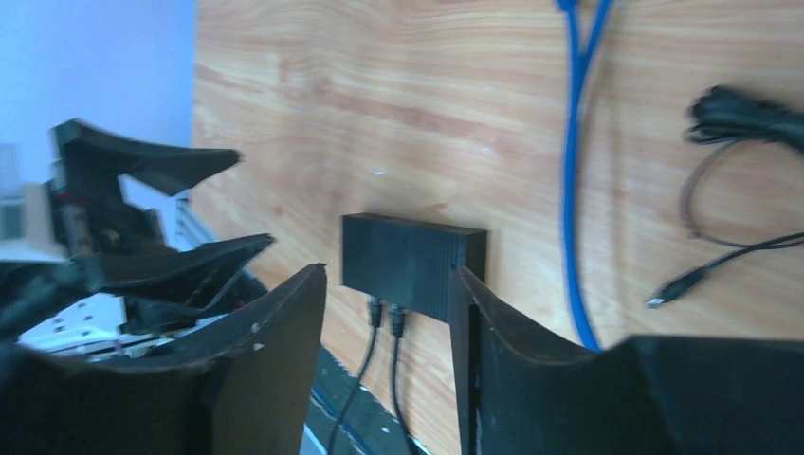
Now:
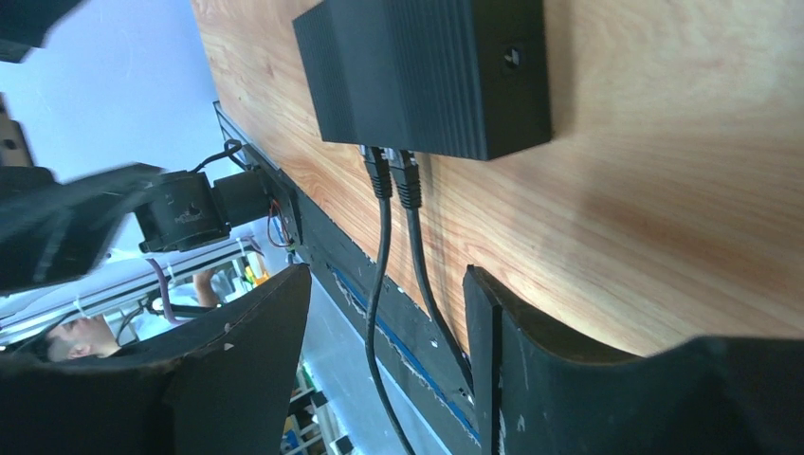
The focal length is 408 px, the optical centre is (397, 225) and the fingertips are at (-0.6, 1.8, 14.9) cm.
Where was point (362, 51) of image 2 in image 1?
[392, 253]
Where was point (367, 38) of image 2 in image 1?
[398, 249]
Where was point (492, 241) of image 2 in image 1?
[445, 363]
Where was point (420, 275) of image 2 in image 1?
[393, 379]
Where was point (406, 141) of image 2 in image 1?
[406, 303]
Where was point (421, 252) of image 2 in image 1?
[395, 366]
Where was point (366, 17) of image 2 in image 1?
[400, 241]
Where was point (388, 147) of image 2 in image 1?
[393, 302]
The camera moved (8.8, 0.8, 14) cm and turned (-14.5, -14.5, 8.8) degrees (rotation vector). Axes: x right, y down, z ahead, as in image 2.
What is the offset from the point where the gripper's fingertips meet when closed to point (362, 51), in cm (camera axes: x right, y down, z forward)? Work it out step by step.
Match in image 1: (392, 253)
Lens distortion: small
With the camera's turn undone = (392, 253) rotated by (14.5, 14.5, -8.8) degrees = (494, 140)
Shift in x = 494 - 362 = 132 px
Pixels from centre = 494 - 397 = 97 px
Depth = (focal length · move right - pixels from centre · move ahead) / shift = (408 · 8.8 - 97 · 14) / 132 = (3590.4 - 1358) / 132 = 2232.4 / 132 = 16.9 cm
Right of the camera = (x - centre x) · depth / focal length = (362 - 397) · 16.9 / 408 = -1.4 cm
Down from the camera = (y - centre y) · depth / focal length = (51 - 225) · 16.9 / 408 = -7.2 cm
From the fingertips = (right, down, depth) - fingertips = (-1.4, -7.2, 16.9) - (-0.6, 1.8, 14.9) = (-0.8, -9.0, 2.0) cm
Between the fingers? no
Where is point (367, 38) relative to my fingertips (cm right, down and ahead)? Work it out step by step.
Match in image 1: (398, 249)
Lens distortion: small
With the camera's turn undone = (398, 249) rotated by (14.5, 14.5, -8.8) degrees = (500, 135)
Shift in x = 500 - 367 = 133 px
Pixels from centre = 500 - 397 = 103 px
Depth = (focal length · move right - pixels from centre · move ahead) / shift = (408 · 8.8 - 103 · 14) / 133 = (3590.4 - 1442) / 133 = 2148.4 / 133 = 16.2 cm
Right of the camera = (x - centre x) · depth / focal length = (367 - 397) · 16.2 / 408 = -1.2 cm
Down from the camera = (y - centre y) · depth / focal length = (38 - 225) · 16.2 / 408 = -7.4 cm
From the fingertips = (right, down, depth) - fingertips = (-1.2, -7.4, 16.2) - (-0.6, 1.8, 14.9) = (-0.6, -9.2, 1.3) cm
Between the fingers? no
